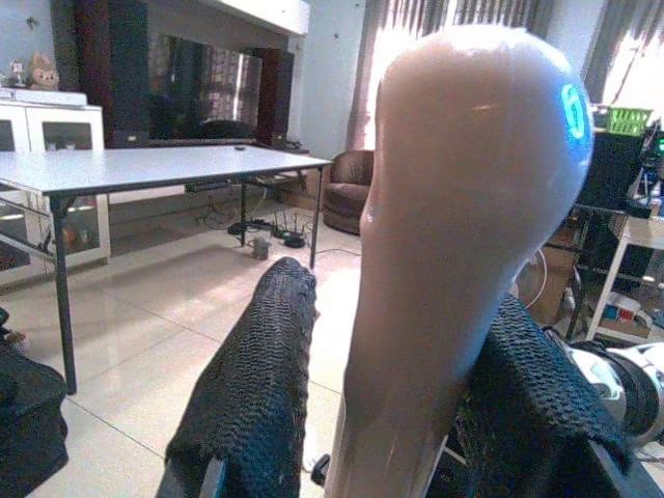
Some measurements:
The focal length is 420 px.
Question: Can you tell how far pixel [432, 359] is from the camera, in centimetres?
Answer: About 6.6 cm.

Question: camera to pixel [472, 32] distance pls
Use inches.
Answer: 2.5 in, roughly.

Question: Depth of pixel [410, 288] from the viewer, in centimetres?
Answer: Around 6.3 cm.

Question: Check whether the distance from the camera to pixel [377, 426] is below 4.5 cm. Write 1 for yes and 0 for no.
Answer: 0

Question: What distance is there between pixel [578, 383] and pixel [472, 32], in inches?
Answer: That's roughly 2.2 in.

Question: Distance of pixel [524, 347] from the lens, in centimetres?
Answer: Roughly 6.7 cm from the viewpoint.

